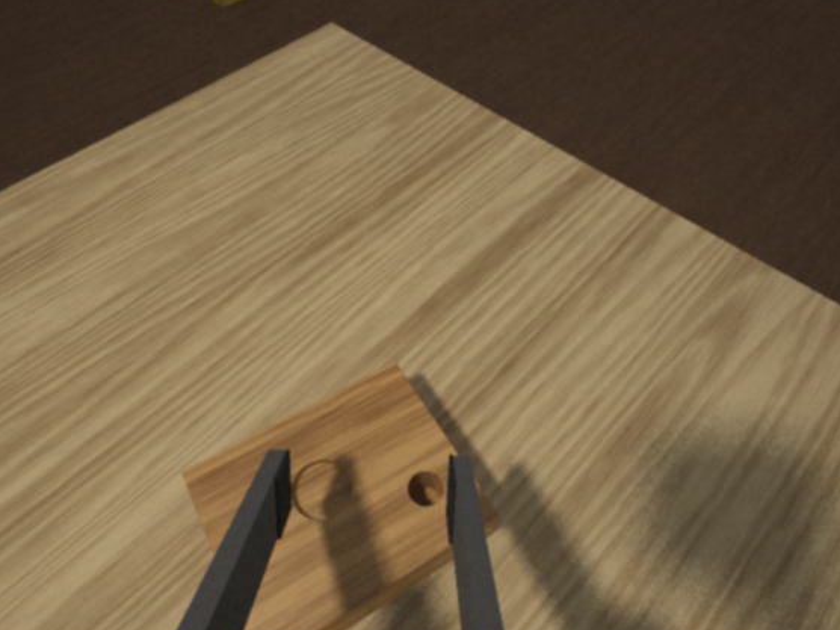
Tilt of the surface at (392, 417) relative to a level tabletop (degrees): 0
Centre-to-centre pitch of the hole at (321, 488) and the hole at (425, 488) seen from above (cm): 4
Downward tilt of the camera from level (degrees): 55
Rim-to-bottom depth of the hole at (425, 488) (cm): 2
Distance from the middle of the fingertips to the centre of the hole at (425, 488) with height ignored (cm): 2
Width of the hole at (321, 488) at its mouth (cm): 2
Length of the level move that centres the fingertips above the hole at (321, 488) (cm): 2
